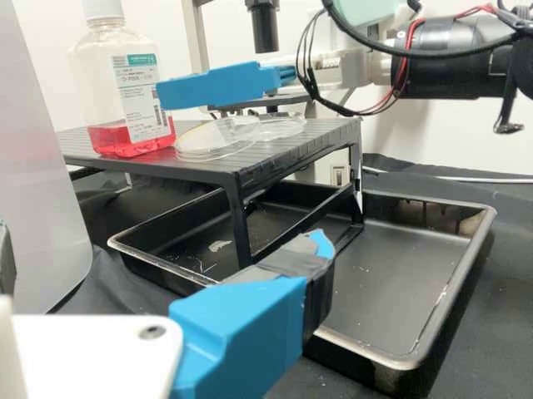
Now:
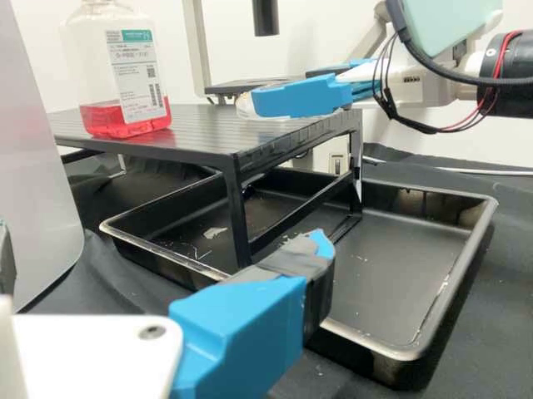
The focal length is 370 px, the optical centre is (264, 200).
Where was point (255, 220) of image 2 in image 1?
[259, 233]
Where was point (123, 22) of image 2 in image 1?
[129, 47]
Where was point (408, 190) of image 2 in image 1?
[408, 201]
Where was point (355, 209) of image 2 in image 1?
[356, 220]
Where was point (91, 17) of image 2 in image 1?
[98, 44]
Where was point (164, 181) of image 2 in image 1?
[169, 195]
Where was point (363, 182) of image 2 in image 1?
[364, 193]
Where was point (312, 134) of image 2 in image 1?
[312, 149]
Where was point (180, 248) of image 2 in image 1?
[185, 262]
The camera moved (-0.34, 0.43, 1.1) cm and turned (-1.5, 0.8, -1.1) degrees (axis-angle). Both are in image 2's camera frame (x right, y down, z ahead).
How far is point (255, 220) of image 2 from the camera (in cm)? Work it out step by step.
Same point in image 1: (259, 233)
Lens distortion: small
With the camera's turn undone = (259, 233) rotated by (1.5, -0.8, 1.1) degrees = (253, 223)
Parallax in y = 223 - 220 = 3 px, too small to triangulate
Estimated depth ≈ 51.7 cm
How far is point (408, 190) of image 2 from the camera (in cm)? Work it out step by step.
Same point in image 1: (408, 201)
Lens distortion: small
With the camera's turn undone = (408, 201) rotated by (1.5, -0.8, 1.1) degrees = (402, 194)
Parallax in x = 402 - 408 = -6 px, too small to triangulate
Estimated depth ≈ 46.8 cm
